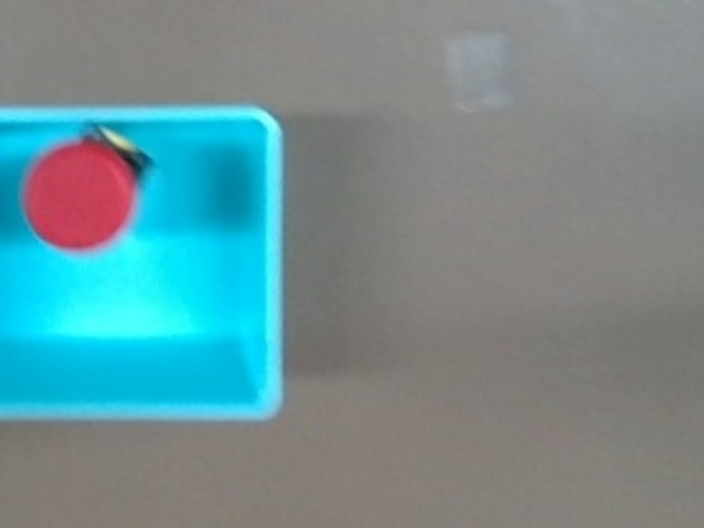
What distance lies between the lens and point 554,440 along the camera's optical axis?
17.29 inches

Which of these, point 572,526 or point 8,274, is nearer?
point 8,274

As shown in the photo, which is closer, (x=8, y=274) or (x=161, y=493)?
(x=8, y=274)

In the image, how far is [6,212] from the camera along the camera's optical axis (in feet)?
1.28

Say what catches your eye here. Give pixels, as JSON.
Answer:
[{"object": "cyan plastic tray", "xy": [246, 266]}]

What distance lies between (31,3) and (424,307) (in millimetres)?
203

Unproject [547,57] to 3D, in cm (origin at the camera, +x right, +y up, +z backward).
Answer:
(7.7, 8.4, -41.0)

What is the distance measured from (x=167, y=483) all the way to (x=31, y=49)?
191 mm

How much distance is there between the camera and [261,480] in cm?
42.6

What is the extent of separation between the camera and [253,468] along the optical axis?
42.5 cm

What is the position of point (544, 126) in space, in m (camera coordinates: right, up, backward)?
(0.077, 0.057, -0.415)

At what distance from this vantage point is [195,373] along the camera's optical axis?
1.229 ft

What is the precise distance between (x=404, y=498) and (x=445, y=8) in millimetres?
206

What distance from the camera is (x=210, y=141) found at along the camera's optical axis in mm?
395

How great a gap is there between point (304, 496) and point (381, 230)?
0.388 feet

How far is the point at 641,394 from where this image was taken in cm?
44.0

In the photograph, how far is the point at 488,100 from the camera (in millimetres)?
410
